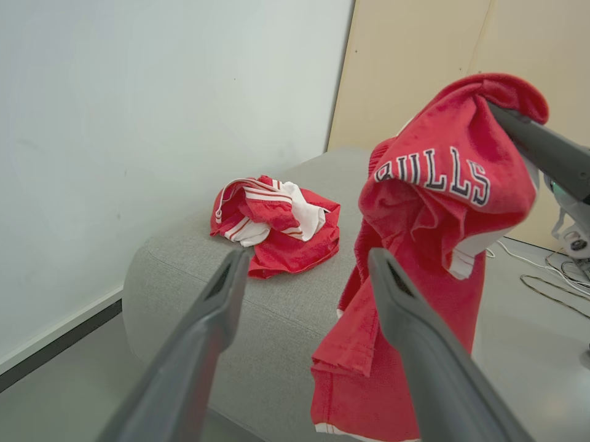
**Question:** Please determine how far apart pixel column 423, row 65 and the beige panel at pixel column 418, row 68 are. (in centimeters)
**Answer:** Roughly 2 centimeters

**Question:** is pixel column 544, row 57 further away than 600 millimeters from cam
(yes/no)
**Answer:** Yes

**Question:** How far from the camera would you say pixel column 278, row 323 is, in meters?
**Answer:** Roughly 0.38 meters

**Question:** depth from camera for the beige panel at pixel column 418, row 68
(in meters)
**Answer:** Roughly 1.25 meters

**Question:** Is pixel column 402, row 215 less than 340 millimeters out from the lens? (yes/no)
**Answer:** Yes

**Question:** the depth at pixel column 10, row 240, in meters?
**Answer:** Roughly 0.49 meters

